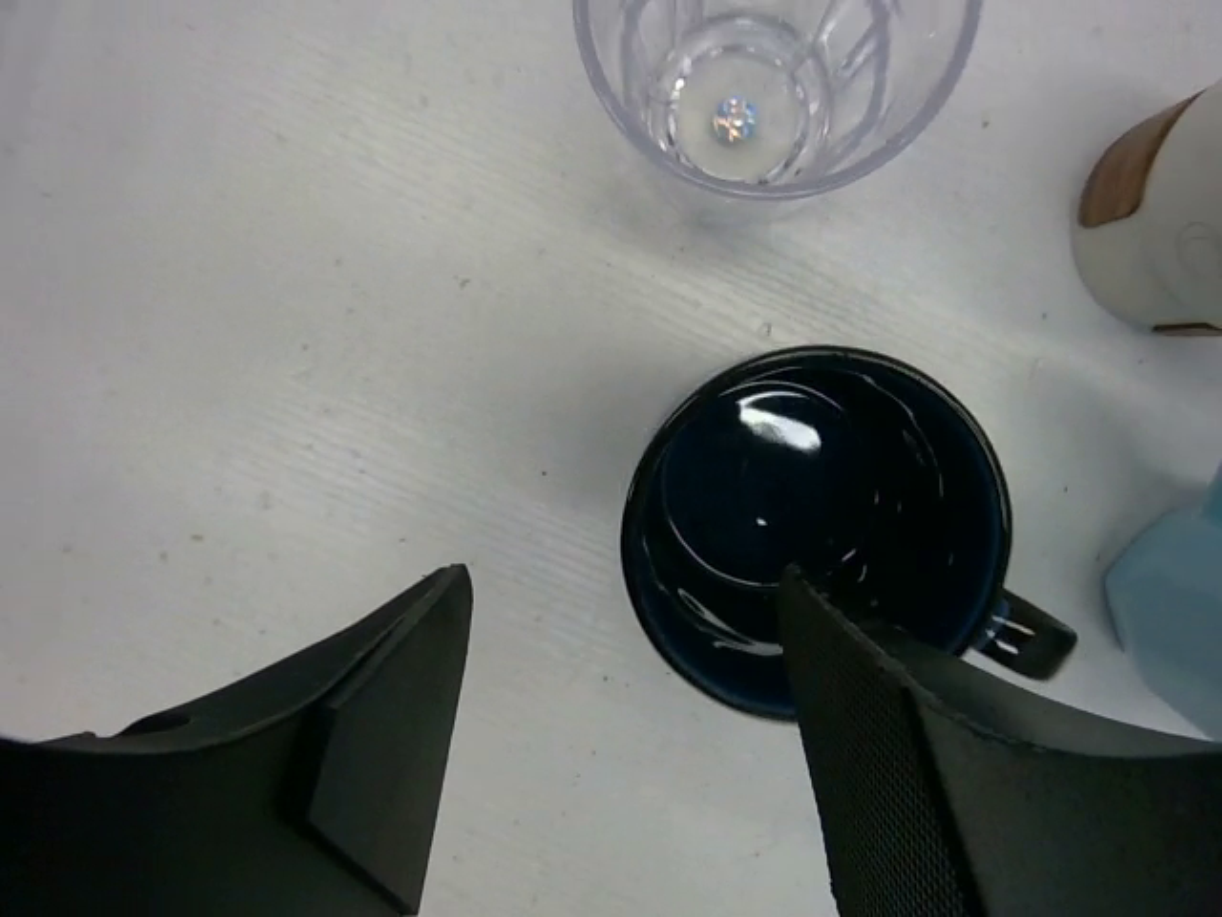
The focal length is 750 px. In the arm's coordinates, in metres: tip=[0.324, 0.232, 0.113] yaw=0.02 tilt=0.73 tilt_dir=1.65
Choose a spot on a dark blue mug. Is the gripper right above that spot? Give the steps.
Dark blue mug: pixel (825, 459)
Where the gripper would land: (625, 534)
Gap right in the image ~ 0.061 m
Gap up in the image ~ 0.008 m
Image right, in the arm's axes = (cos(yaw), sin(yaw)) = (cos(0.02), sin(0.02)) = (1.000, 0.020)
Image up, in the arm's axes = (-sin(yaw), cos(yaw)) = (-0.020, 1.000)
Move = gap right * image right + gap up * image up = 0.061 * (1.000, 0.020) + 0.008 * (-0.020, 1.000) = (0.061, 0.009) m
Target = tip + move = (0.324, 0.232) + (0.061, 0.009) = (0.385, 0.241) m
Distance to move = sqrt(0.061**2 + 0.009**2) = 0.062 m
Lined up (within 0.02 m)? 0.062 >= 0.02, so no
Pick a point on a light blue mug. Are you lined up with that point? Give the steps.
Light blue mug: pixel (1165, 583)
Where the gripper would land: (625, 534)
Gap right in the image ~ 0.159 m
Gap up in the image ~ -0.026 m
Image right, in the arm's axes = (cos(yaw), sin(yaw)) = (cos(0.02), sin(0.02)) = (1.000, 0.020)
Image up, in the arm's axes = (-sin(yaw), cos(yaw)) = (-0.020, 1.000)
Move = gap right * image right + gap up * image up = 0.159 * (1.000, 0.020) + (-0.026) * (-0.020, 1.000) = (0.160, -0.023) m
Target = tip + move = (0.324, 0.232) + (0.160, -0.023) = (0.484, 0.209) m
Distance to move = sqrt(0.160**2 + (-0.023)**2) = 0.162 m
Lined up (within 0.02 m)? 0.162 >= 0.02, so no
